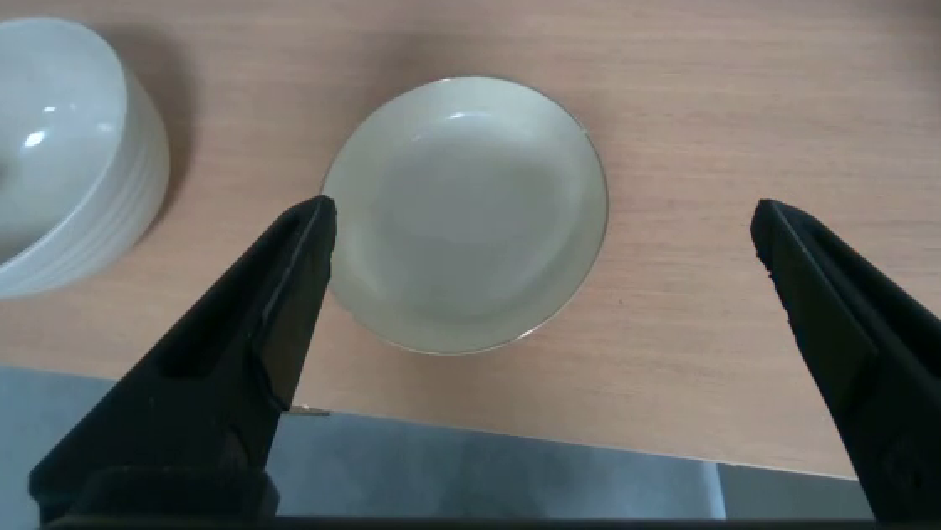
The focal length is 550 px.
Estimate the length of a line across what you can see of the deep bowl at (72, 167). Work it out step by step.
Real size ~ 14.6 cm
Edge pixels: (72, 22), (72, 282)
Size in the image = 282 - 22 = 260 px
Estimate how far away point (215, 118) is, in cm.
36.9
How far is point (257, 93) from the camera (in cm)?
36.9
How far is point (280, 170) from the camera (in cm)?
34.8
